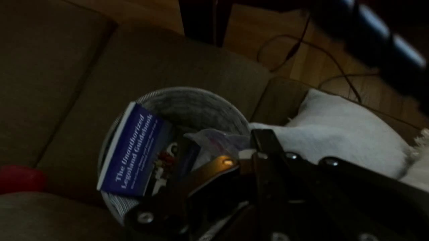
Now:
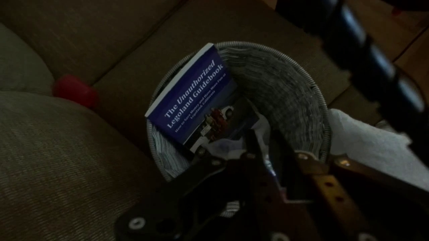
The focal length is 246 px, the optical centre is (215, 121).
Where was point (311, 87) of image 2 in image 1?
[230, 108]
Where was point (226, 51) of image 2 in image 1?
[150, 101]
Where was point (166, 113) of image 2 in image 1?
[116, 178]
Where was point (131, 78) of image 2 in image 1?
[73, 144]
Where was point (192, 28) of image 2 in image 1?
[116, 76]
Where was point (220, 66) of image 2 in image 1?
[149, 116]
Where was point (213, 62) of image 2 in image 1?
[141, 116]
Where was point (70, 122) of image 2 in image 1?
[26, 218]
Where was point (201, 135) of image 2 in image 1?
[157, 179]
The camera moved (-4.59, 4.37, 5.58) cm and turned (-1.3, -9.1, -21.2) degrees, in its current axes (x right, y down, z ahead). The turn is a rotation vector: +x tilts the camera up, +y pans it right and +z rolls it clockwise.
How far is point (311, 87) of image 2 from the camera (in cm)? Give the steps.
Match in image 1: (230, 108)
Lens distortion: small
Without the rotation = (230, 108) rotated by (1.3, 9.1, 21.2) degrees = (274, 116)
Parallax in x = 274 - 311 = -37 px
Pixels from centre = 274 - 215 = 59 px
Depth = (focal length * move right - pixels from centre * move ahead) / parallax = (246 * (-4.59) - 59 * 5.58) / (-37) = (-1129.14 - 329.22) / (-37) = -1458.36 / (-37) = 39.4 cm
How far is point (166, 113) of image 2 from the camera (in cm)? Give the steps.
Match in image 1: (116, 178)
Lens distortion: small
Without the rotation = (116, 178) rotated by (1.3, 9.1, 21.2) degrees = (147, 139)
Parallax in y = 139 - 113 = 26 px
Pixels from centre = 139 - 121 = 18 px
Depth = (focal length * move down - pixels from centre * move ahead) / parallax = (246 * 4.37 - 18 * 5.58) / 26 = (1075.02 - 100.44) / 26 = 974.58 / 26 = 37.5 cm
